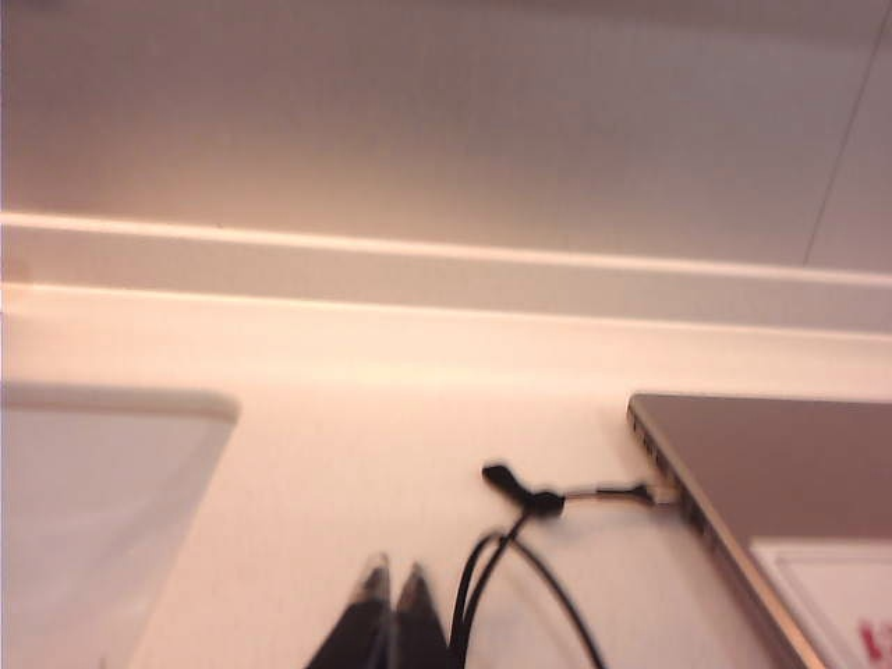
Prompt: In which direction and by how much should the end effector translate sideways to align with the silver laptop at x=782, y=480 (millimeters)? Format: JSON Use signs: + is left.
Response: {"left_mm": -167}

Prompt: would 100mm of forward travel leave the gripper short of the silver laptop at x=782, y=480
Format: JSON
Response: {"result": true}

